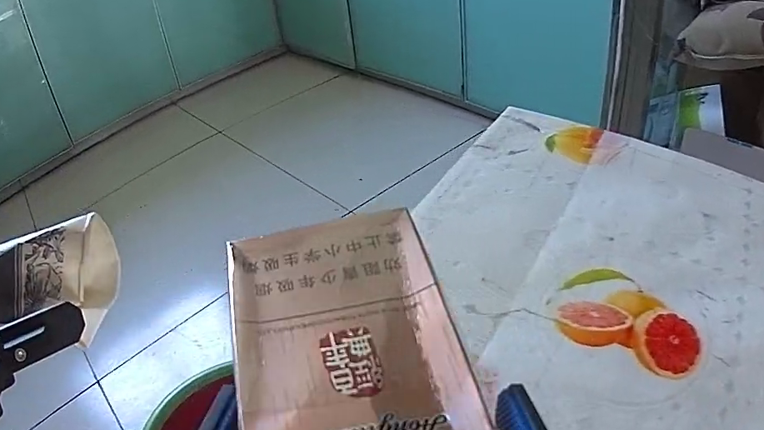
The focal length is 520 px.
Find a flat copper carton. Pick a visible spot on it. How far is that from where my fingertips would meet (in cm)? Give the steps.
Where the fingertips would meet: pixel (379, 406), depth ~ 12.9 cm
Flat copper carton: pixel (357, 376), depth ~ 11.1 cm
Forward = object depth - fingertip depth = 11.1 - 12.9 = -1.8 cm
Right of the fingertips ~ -0.5 cm
Down from the fingertips ~ -1.2 cm
Total distance = sqrt(forward**2 + right**2 + down**2) = sqrt((-1.8)**2 + (-0.5)**2 + (-1.2)**2) = 2.2 cm
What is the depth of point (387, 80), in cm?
144.9
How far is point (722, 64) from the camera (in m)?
0.655
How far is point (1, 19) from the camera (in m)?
1.045
